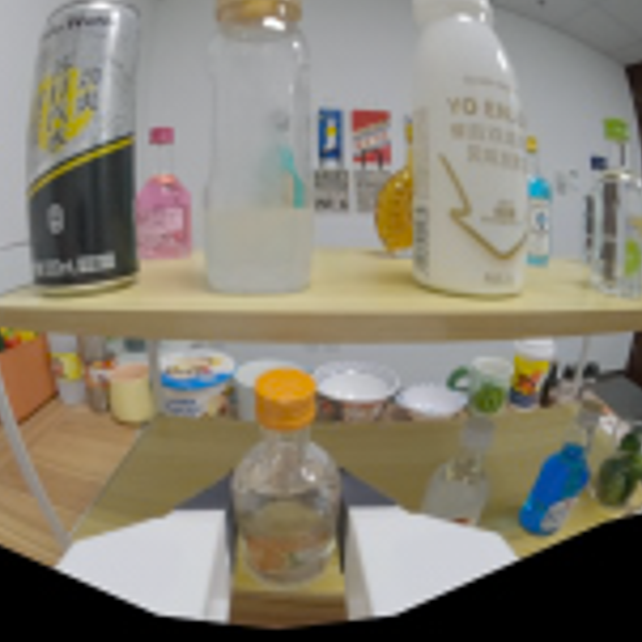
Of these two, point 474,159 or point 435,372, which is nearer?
point 474,159

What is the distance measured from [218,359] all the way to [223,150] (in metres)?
0.532

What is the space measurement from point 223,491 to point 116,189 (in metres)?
0.128

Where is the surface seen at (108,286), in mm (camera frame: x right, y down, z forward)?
(-90, -14, 139)

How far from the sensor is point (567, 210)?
6.178 feet

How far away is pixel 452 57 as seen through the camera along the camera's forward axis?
4.42 inches

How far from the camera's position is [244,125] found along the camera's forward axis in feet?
0.394

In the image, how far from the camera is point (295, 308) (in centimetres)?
12.3

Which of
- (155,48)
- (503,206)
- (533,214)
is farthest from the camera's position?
(155,48)

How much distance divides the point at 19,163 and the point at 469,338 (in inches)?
51.03

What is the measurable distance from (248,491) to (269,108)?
133mm

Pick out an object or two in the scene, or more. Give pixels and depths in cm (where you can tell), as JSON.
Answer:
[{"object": "wooden shelf", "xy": [333, 303], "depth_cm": 12.7}, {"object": "tall clear bottle", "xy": [261, 138]}, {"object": "black-and-yellow can", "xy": [87, 142], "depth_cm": 11.6}, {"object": "blue bottle", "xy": [554, 486], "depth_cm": 18.4}, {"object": "small clear bottle", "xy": [286, 503]}, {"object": "white bottle", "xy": [469, 138], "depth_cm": 12.0}]

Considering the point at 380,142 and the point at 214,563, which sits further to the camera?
the point at 380,142

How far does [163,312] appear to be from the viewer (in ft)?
0.388

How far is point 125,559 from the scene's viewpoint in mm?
66

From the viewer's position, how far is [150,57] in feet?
5.114

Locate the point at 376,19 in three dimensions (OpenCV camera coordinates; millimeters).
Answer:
(377, -1678, 1555)

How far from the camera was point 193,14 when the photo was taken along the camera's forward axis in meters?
1.499
